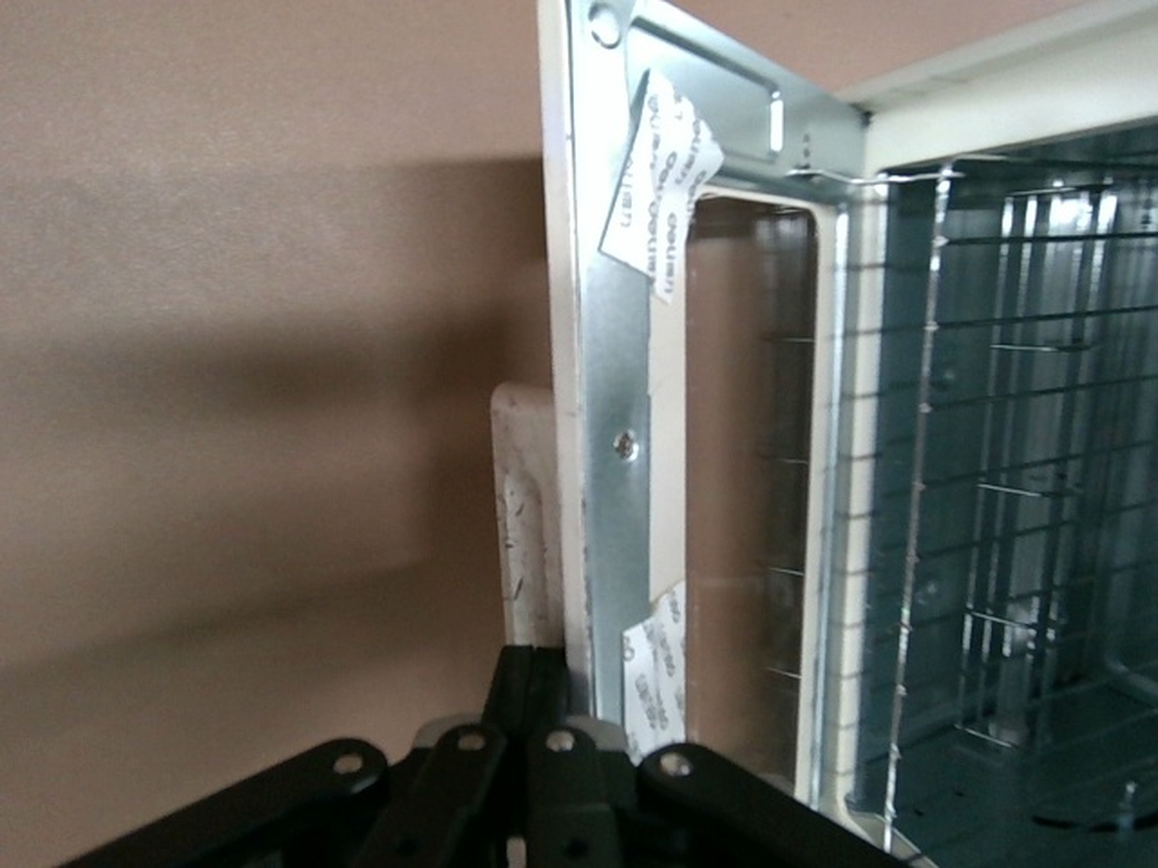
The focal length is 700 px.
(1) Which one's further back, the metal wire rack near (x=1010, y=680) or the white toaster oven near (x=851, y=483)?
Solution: the metal wire rack
